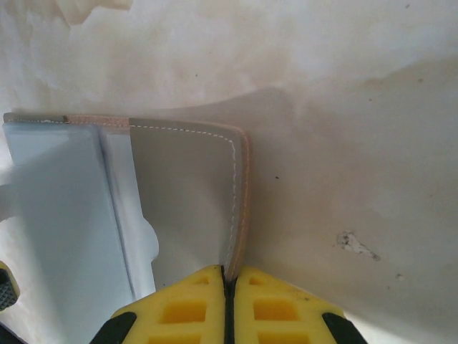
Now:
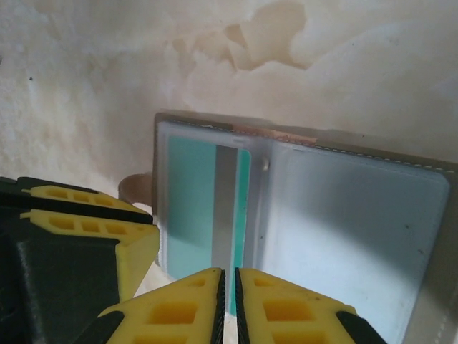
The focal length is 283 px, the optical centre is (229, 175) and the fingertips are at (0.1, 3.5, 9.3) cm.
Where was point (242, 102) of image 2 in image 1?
[84, 63]
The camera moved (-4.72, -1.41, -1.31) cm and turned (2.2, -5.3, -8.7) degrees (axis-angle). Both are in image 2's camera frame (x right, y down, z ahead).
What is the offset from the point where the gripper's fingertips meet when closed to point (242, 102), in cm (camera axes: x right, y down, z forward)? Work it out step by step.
In image 1: (84, 63)
Lens distortion: small
With the camera's turn undone = (84, 63) rotated by (-2.2, 5.3, 8.7) degrees = (134, 62)
Parallax in x = 134 - 242 = -108 px
Pixels from centre = 134 - 229 = -95 px
Depth = (focal length × move right - pixels from centre × move ahead) / parallax = (283 × (-4.72) - (-95) × (-1.31)) / (-108) = (-1335.76 - 124.45) / (-108) = -1460.21 / (-108) = 13.5 cm
Right of the camera = (x - centre x) × depth / focal length = (242 - 229) × 13.5 / 283 = 0.6 cm
Down from the camera = (y - centre y) × depth / focal length = (102 - 175) × 13.5 / 283 = -3.5 cm
From the fingertips = (right, down, depth) - fingertips = (0.6, -3.5, 13.5) - (0.1, 3.5, 9.3) = (0.5, -7.0, 4.2) cm
Would the fingertips close on that exact spot? no
